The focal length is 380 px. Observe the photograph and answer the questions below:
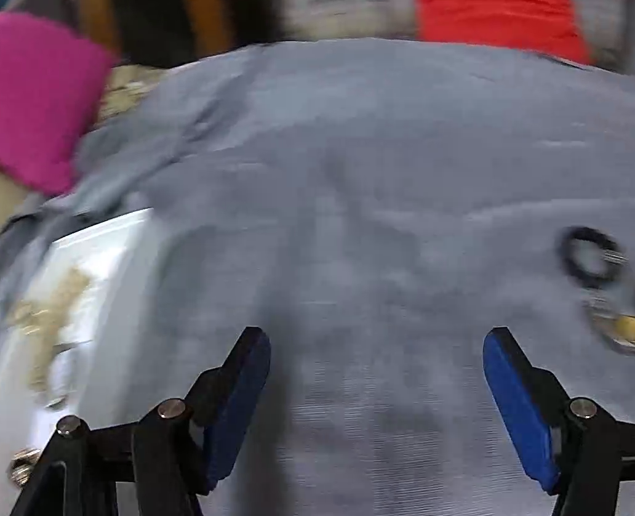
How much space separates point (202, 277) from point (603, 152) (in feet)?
1.398

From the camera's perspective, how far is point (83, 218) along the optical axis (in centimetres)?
43.0

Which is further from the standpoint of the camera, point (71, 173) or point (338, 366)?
point (71, 173)

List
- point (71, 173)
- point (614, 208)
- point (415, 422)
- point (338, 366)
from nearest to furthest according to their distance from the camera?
point (415, 422)
point (338, 366)
point (614, 208)
point (71, 173)

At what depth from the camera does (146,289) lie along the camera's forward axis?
0.282m

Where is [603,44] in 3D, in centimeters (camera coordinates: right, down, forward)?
(76.3, -58.6, 68.6)

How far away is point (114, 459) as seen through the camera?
0.222 feet

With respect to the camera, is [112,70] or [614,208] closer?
[614,208]

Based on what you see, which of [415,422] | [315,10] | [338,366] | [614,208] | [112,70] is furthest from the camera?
[315,10]

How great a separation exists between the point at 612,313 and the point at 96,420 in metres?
0.334

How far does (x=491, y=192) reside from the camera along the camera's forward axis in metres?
0.310

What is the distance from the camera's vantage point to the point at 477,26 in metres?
0.652

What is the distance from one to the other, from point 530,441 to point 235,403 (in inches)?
2.89

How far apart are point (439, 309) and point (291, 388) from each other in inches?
4.15

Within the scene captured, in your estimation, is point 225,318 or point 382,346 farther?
point 225,318

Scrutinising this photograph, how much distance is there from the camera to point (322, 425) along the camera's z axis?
7.47 inches

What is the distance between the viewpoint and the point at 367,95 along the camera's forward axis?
1.708ft

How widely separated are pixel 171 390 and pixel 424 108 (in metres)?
0.469

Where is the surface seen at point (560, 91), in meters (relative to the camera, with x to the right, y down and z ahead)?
(0.373, -0.261, 0.461)

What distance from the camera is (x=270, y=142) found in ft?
1.599

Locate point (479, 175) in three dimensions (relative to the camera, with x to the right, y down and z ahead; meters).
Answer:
(0.153, -0.078, 0.333)

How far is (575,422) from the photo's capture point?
6.9cm

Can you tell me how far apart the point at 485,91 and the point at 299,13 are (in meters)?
0.661
